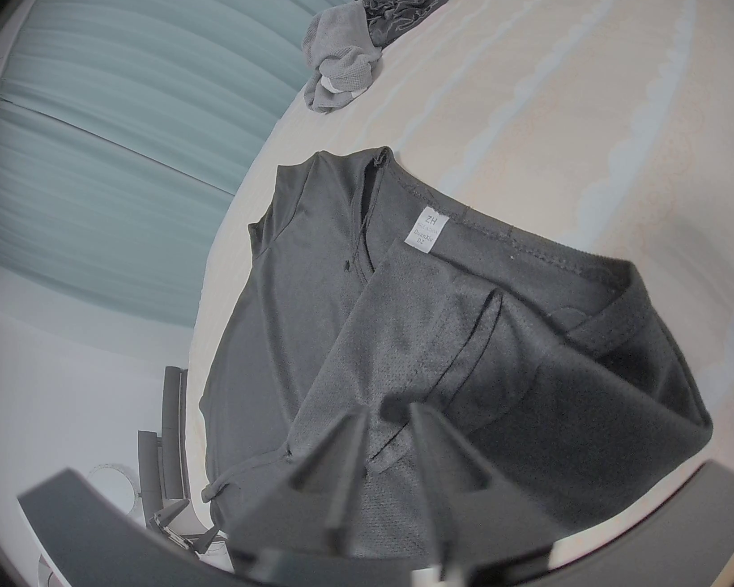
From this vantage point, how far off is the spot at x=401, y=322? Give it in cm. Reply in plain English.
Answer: Along the camera's viewing axis, the spot at x=401, y=322 is 10.4cm out.
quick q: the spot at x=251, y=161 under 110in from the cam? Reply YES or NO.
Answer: YES
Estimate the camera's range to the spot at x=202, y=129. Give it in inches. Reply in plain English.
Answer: The z-distance from the camera to the spot at x=202, y=129 is 40.2in.
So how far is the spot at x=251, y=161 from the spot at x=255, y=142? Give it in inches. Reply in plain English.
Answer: The distance separating the spot at x=251, y=161 and the spot at x=255, y=142 is roughly 5.1in.
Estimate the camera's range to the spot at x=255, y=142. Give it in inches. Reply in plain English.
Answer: The spot at x=255, y=142 sits 47.4in from the camera.
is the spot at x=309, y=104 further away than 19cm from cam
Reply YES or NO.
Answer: YES
